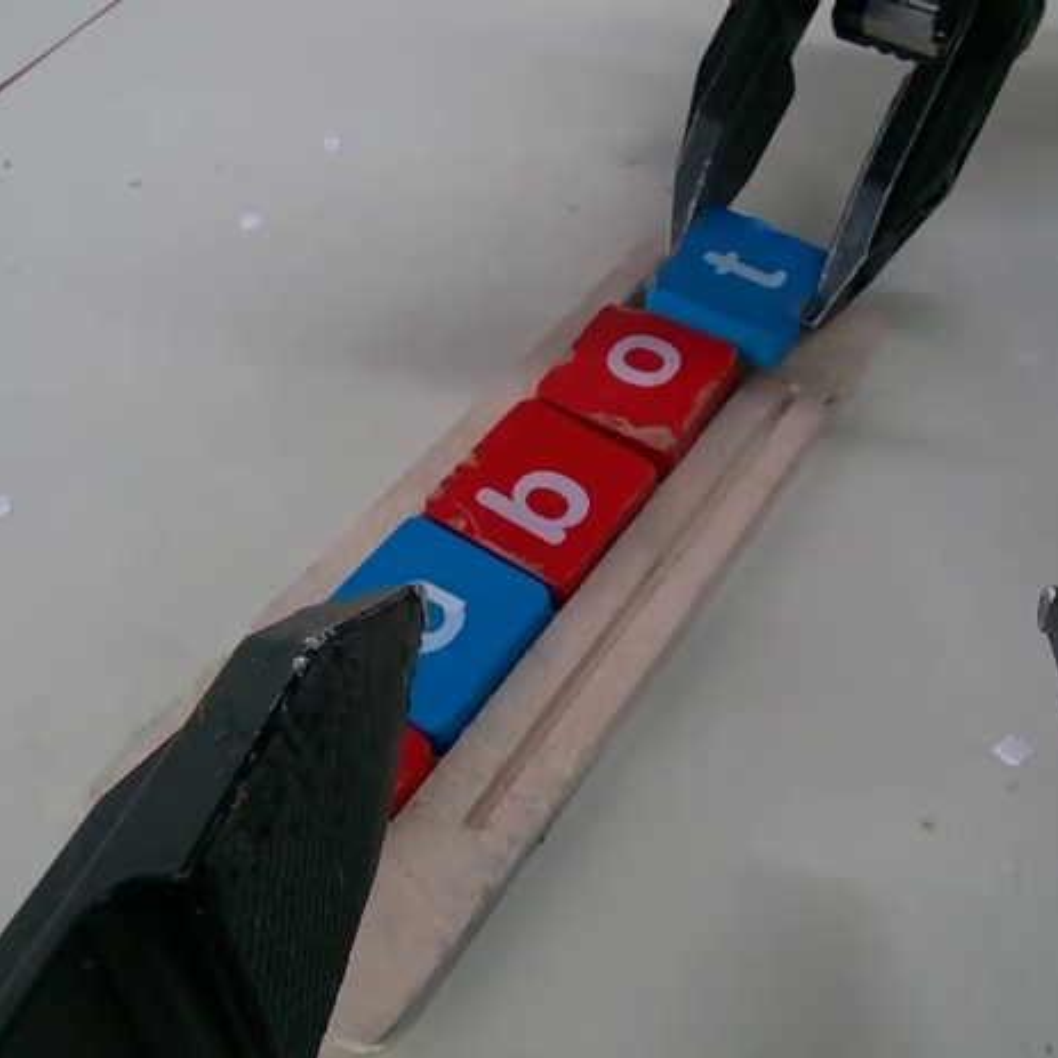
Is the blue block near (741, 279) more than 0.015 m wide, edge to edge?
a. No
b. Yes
b
